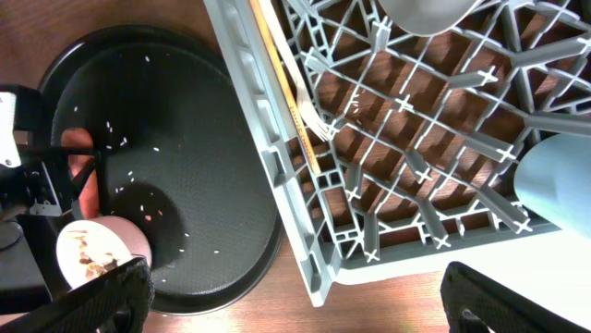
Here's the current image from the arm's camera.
Tell me how far it is between the spot at pixel [178, 113] and the spot at pixel [150, 105]. Use inches. Digits only.
1.5
How far back from the lens is the spot at pixel [536, 18]? Use inches. Digits only.
9.7
The spot at pixel [211, 216] is how far from the camera? Use inches. Digits only.
14.8
dist the spot at pixel [38, 32] to the spot at pixel [536, 18]? Use inches. Digits only.
21.7
Guess how far the spot at pixel [126, 35] is from the lens. Use inches. Digits only.
13.3
What's the depth to the spot at pixel [38, 32]? Use inches. Digits only.
15.1
what is distance of the spot at pixel [178, 113] to the camera
Use inches. Digits only.
14.0
What's the range from the camera to the spot at pixel [234, 305]? Use inches. Digits only.
16.0
